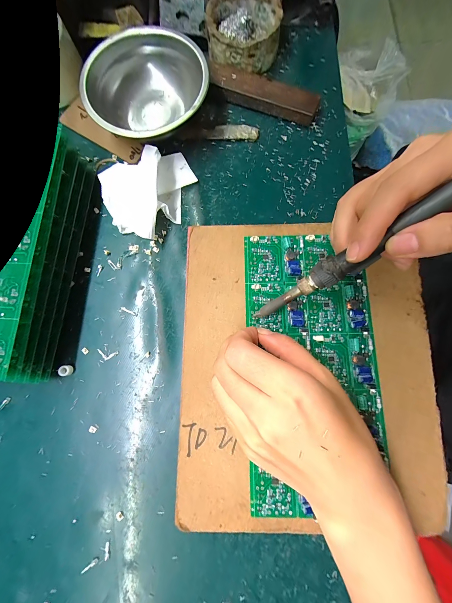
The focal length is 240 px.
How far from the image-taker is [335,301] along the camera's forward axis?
20.5 centimetres

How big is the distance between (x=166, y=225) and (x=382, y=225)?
0.644ft

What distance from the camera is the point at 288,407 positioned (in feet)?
0.408

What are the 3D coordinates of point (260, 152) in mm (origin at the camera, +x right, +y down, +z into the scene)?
(39, -169, 269)

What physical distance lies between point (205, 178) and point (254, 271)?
131mm

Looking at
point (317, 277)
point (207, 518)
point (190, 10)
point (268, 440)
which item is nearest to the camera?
point (268, 440)

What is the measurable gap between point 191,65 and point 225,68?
4.7 cm

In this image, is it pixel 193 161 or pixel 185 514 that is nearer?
pixel 185 514

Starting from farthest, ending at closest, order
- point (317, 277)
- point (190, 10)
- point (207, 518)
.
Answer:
point (190, 10), point (207, 518), point (317, 277)

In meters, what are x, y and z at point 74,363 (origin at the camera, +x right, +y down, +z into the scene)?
(-0.146, 0.060, 0.228)

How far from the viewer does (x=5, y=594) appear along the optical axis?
0.639 feet

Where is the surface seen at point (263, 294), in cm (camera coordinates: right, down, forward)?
(3.3, -0.6, 20.9)

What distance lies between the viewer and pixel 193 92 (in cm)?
26.5

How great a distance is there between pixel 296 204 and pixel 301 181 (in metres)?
0.029

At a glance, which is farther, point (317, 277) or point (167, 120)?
point (167, 120)

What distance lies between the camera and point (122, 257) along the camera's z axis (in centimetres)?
24.7

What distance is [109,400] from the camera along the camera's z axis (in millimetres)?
221

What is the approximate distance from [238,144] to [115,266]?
195mm

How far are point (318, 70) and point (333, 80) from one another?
0.078 feet

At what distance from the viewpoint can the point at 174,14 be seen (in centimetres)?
29.6

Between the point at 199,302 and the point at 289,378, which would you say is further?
the point at 199,302

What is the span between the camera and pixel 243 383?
141 mm

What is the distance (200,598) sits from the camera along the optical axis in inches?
7.58
